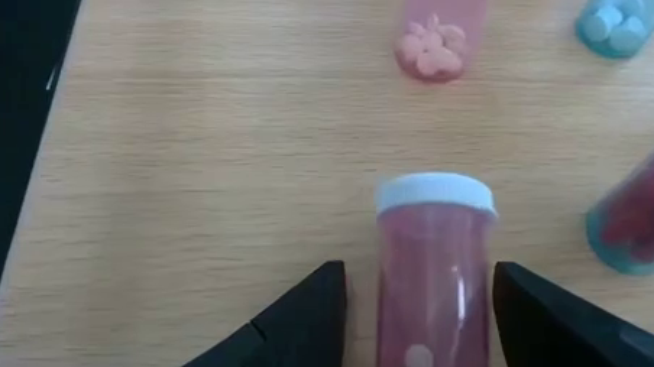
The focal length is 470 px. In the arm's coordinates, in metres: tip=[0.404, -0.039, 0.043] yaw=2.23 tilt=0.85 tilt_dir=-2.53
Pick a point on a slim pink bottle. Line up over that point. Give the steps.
Slim pink bottle: pixel (430, 320)
Spot straight below the gripper: (431, 287)
Offset right in the image ≈ -0.002 m
Offset up in the image ≈ -0.011 m
Image right, in the arm's axes = (cos(yaw), sin(yaw)) = (cos(2.23), sin(2.23)) = (-0.612, 0.790)
Image up, in the arm's axes = (-sin(yaw), cos(yaw)) = (-0.790, -0.612)
Move = offset right · image right + offset up · image up = -0.002 · (-0.612, 0.790) + (-0.011) · (-0.790, -0.612) = (0.010, 0.005) m
New position = tip + move = (0.404, -0.039) + (0.010, 0.005) = (0.414, -0.034) m
Distance to move = √(0.010² + 0.005²) = 0.011 m
Lined up before the move (within 0.02 m)? 0.011 < 0.02, so yes
